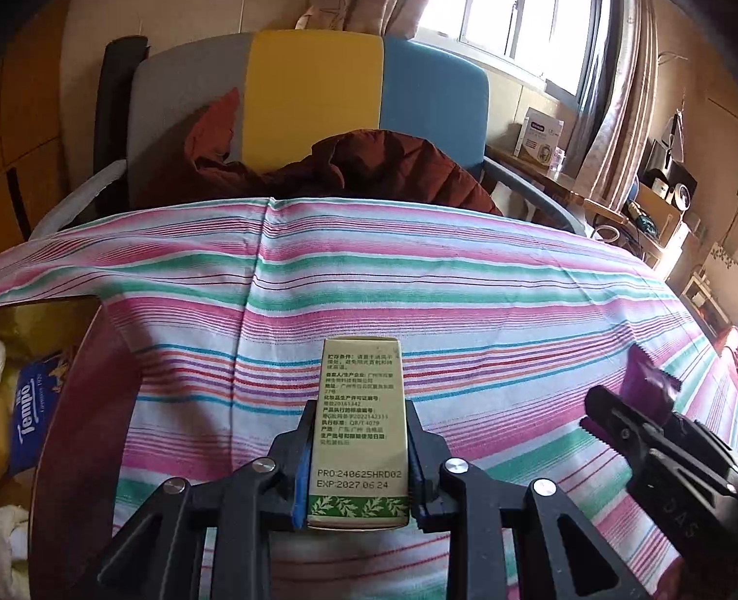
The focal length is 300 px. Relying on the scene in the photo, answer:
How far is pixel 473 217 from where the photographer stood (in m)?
0.38

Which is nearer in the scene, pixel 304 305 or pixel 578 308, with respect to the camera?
pixel 304 305

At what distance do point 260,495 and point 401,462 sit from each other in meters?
0.04

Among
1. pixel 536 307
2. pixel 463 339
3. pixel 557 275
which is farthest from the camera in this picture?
pixel 557 275

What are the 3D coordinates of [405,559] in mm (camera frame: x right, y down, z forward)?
(16, 102, 85)

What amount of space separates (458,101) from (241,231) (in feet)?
2.83

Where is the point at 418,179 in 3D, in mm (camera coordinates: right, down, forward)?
(89, -217, 502)

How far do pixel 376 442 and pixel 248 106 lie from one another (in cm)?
85.8

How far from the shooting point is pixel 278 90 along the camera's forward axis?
2.098 feet

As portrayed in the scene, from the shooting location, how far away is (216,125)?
1.866 feet

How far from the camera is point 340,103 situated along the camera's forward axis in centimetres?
69.8

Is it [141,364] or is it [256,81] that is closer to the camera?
[141,364]

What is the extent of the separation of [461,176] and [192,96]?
2.421 ft

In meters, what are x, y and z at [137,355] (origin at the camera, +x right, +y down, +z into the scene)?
(-0.137, 0.029, 0.136)

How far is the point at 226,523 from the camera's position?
4.7 centimetres

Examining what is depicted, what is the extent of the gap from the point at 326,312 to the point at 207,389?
0.292ft

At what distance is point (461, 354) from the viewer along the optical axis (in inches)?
7.17

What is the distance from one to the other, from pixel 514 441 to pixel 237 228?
0.921 ft

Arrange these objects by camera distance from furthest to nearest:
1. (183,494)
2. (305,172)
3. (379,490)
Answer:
(305,172), (379,490), (183,494)

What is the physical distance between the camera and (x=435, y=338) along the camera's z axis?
19.0 cm

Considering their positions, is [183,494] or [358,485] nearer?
[183,494]

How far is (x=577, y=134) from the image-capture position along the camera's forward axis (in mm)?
1151

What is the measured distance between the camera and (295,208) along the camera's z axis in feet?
1.03
